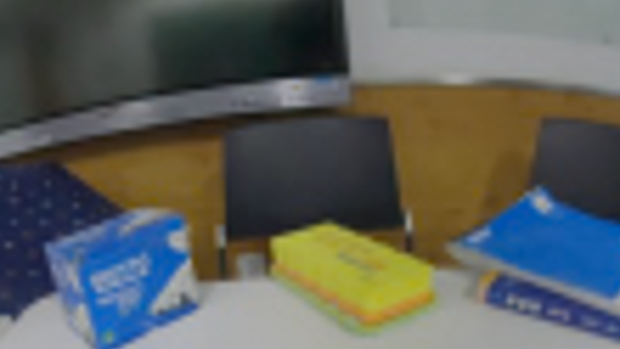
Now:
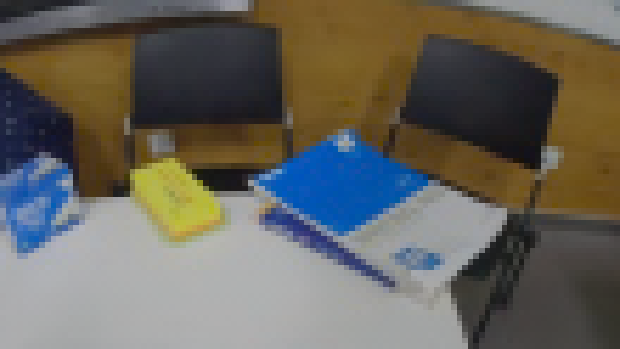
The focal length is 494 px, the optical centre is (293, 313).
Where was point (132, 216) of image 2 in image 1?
[280, 301]
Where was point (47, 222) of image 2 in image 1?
[145, 303]
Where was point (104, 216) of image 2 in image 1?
[233, 302]
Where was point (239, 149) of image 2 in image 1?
hidden
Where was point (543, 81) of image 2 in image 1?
out of view
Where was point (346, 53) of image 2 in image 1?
[452, 151]
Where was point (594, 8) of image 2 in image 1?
out of view
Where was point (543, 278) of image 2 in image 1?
out of view
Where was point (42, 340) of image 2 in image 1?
out of view
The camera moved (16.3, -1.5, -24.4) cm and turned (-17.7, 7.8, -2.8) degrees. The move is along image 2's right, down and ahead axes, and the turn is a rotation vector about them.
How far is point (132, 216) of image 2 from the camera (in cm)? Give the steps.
Same point in image 1: (280, 301)
Lens distortion: too large to triangulate
Estimated depth ≈ 68.0 cm
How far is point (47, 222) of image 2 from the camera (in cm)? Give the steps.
Same point in image 1: (145, 303)
Lens distortion: too large to triangulate
Estimated depth ≈ 62.2 cm
